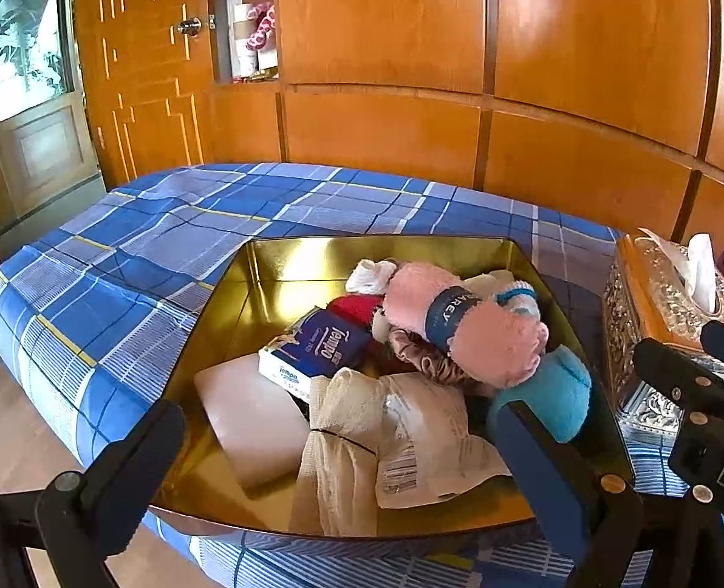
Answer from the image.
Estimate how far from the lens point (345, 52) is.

55cm.

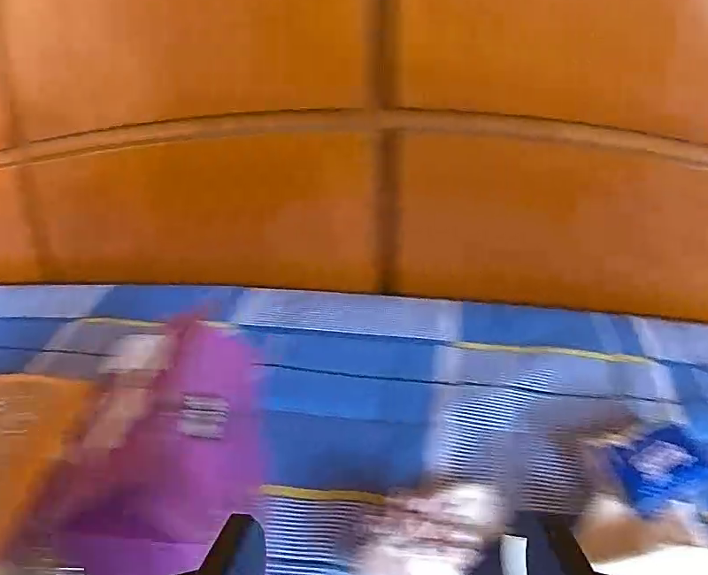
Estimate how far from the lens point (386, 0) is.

38cm.

